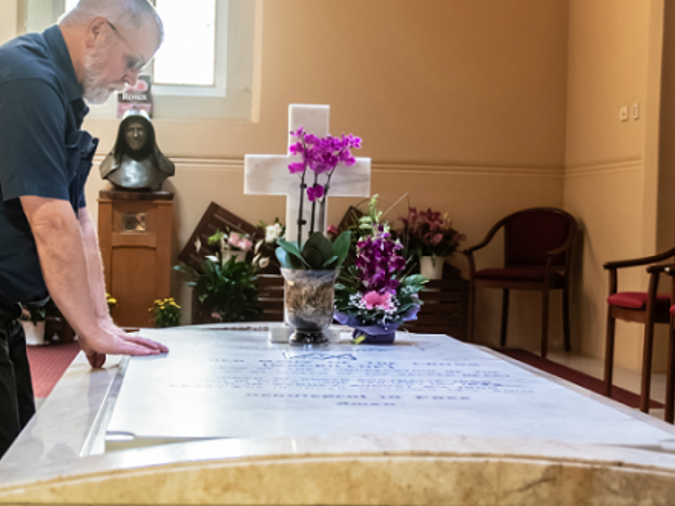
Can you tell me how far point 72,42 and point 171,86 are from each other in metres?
4.45

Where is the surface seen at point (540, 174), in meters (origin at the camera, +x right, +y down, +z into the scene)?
(1.49, -0.58, 6.16)

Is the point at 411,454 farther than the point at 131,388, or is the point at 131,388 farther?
the point at 131,388

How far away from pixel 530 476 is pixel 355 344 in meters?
1.14

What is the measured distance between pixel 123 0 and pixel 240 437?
3.15 feet

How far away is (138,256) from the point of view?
5292mm

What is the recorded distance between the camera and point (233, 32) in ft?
19.5

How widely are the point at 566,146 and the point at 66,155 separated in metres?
5.15

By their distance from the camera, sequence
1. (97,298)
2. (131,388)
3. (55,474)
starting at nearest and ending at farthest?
(55,474) → (131,388) → (97,298)

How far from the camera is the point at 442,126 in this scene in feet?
19.9

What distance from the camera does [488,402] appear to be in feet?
4.64

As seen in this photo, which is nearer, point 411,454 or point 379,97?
point 411,454

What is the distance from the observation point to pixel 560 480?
3.36ft

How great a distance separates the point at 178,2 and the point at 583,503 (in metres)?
5.68

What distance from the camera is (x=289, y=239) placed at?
7.80ft

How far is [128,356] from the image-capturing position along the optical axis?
5.85 feet

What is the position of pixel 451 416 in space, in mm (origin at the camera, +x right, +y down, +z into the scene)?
(175, 252, 1283)

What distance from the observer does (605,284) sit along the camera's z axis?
5.48m

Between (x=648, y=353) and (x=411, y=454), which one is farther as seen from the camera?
(x=648, y=353)

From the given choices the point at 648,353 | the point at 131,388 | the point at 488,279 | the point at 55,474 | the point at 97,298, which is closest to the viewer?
the point at 55,474

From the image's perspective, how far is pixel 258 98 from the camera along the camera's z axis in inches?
232

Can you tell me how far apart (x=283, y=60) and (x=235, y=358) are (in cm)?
437

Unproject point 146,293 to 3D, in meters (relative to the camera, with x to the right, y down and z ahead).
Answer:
(-1.25, 0.27, 5.32)
